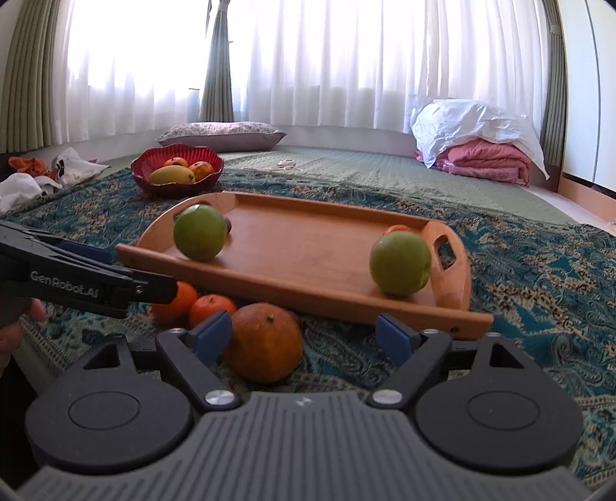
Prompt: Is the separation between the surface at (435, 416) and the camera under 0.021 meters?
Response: No

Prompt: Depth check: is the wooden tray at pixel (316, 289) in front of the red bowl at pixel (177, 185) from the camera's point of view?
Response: Yes

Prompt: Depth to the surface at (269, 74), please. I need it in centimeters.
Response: 162.6 centimeters

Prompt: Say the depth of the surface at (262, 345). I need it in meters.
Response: 0.153 meters

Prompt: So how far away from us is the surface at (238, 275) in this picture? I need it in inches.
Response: 9.2 inches

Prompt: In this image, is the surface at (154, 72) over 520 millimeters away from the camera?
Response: Yes

